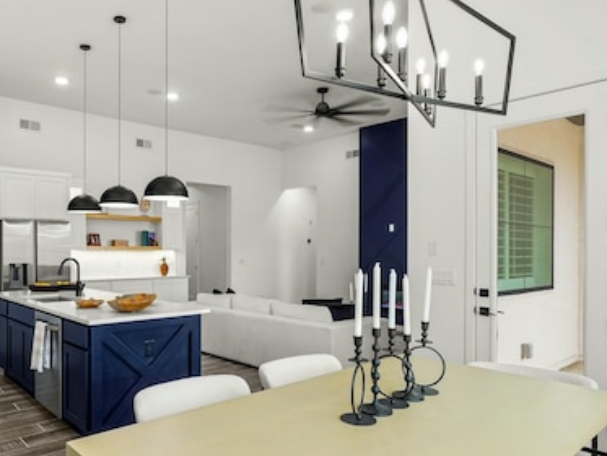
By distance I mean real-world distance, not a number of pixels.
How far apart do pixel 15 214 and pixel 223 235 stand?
4.25 meters

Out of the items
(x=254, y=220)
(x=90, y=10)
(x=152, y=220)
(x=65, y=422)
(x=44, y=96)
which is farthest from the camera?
(x=254, y=220)

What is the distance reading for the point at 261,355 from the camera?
17.1ft

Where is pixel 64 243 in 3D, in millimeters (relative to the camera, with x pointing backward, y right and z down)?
(-6459, -3431, 219)

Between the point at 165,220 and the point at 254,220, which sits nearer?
the point at 165,220

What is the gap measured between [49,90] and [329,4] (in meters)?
4.11

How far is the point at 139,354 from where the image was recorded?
341cm

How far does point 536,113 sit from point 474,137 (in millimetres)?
400

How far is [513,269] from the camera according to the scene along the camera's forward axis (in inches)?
151

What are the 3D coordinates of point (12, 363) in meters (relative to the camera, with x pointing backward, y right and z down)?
(-4.39, -2.92, 1.36)

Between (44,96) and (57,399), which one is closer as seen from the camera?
(57,399)

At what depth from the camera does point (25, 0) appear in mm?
4025

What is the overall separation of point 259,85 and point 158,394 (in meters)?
5.46

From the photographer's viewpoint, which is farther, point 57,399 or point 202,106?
point 202,106

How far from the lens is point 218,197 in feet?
31.9

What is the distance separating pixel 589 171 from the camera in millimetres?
3313

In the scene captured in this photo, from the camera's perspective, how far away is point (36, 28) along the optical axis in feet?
14.9

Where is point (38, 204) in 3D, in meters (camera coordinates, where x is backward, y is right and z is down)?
(-6.28, -3.72, -0.34)

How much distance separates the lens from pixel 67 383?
3.41 m

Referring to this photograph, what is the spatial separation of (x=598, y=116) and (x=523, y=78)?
53cm

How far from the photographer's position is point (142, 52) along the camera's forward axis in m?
5.28

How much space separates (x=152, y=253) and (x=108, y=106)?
260cm

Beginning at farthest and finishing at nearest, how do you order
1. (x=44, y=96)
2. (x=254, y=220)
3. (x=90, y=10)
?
(x=254, y=220)
(x=44, y=96)
(x=90, y=10)
